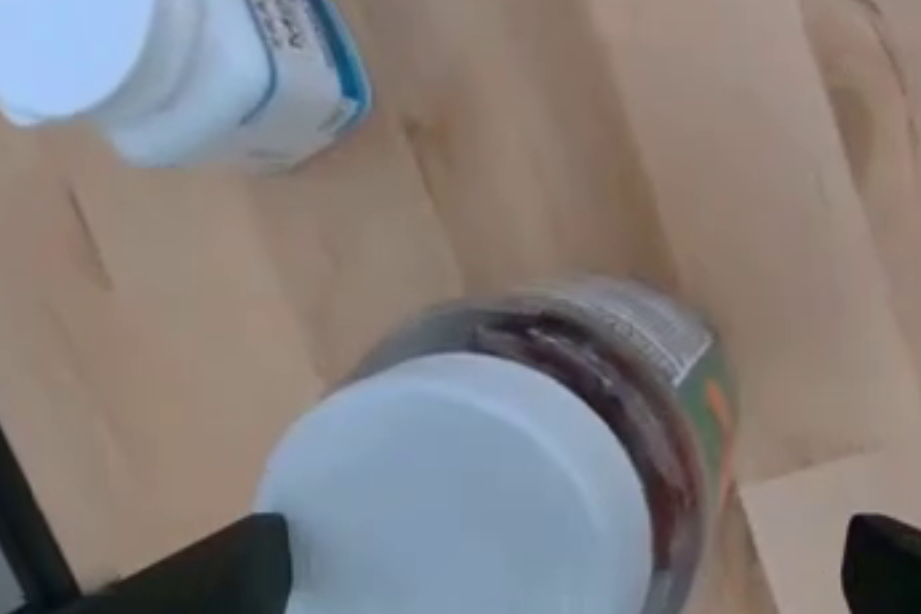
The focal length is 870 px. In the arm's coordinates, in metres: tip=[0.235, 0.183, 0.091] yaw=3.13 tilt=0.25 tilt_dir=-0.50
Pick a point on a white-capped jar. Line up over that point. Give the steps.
White-capped jar: at (489, 540)
Going straight down, the gripper lands at: (582, 546)
Error right in the image ≈ -0.010 m
Error up in the image ≈ 0.004 m
Image right, in the arm's axes = (cos(yaw), sin(yaw)) = (cos(3.13), sin(3.13)) = (-1.000, 0.012)
Image up, in the arm's axes = (-sin(yaw), cos(yaw)) = (-0.012, -1.000)
Move = error right × image right + error up × image up = -0.010 × (-1.000, 0.012) + 0.004 × (-0.012, -1.000) = (0.010, -0.004) m
Goal = tip + move = (0.235, 0.183) + (0.010, -0.004) = (0.245, 0.179) m
Length of the move = √(0.010² + (-0.004)²) = 0.011 m
Lined up before the move (within 0.02 m)? 0.011 < 0.02, so yes
